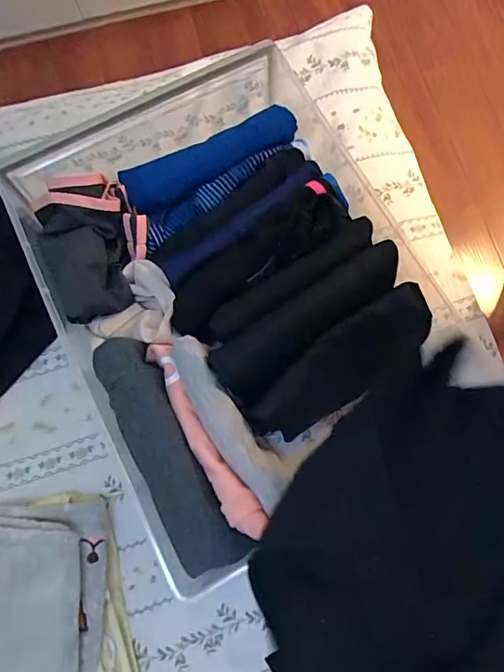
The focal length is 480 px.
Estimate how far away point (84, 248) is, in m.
0.47
